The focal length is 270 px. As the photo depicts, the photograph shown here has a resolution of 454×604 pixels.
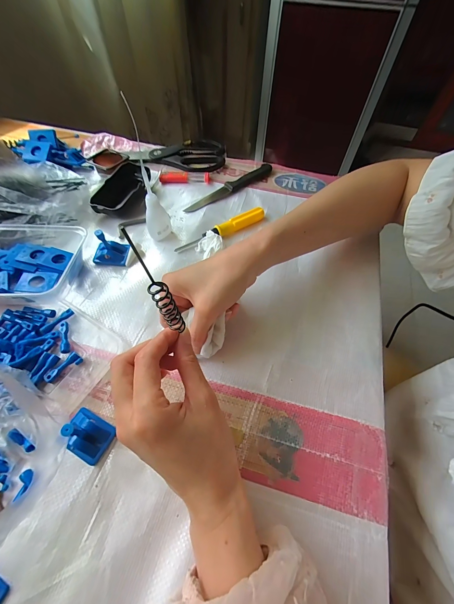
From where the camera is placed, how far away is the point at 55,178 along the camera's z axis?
0.412m

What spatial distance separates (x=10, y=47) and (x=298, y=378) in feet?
4.056

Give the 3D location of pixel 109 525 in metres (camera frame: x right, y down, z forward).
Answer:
(-0.096, 0.182, 0.219)

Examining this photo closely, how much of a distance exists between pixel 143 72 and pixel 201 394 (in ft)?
4.373

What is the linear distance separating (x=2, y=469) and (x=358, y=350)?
1.177ft

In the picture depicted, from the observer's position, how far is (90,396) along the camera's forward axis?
27.2 centimetres

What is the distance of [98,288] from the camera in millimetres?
344

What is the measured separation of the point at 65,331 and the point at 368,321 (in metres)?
0.348

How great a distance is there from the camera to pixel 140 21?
1.007 metres

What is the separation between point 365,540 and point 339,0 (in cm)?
214.6

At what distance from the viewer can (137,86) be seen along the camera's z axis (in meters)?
1.070

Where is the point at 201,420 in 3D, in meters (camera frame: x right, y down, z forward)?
(-0.018, 0.085, 0.192)

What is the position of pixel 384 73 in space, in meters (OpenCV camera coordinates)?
(1.120, -1.621, 1.908)

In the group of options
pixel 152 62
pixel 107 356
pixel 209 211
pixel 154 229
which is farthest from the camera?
pixel 152 62

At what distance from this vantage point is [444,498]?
0.893 feet

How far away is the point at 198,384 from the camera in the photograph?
20.7 cm

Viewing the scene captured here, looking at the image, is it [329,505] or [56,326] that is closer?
[329,505]

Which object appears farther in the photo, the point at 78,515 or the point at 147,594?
the point at 78,515

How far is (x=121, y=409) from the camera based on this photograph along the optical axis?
0.187 metres

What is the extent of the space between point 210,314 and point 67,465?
7.22 inches

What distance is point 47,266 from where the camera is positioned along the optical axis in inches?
13.50

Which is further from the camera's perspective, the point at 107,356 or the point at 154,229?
the point at 154,229

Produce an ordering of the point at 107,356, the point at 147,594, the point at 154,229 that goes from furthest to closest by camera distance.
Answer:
the point at 154,229
the point at 107,356
the point at 147,594
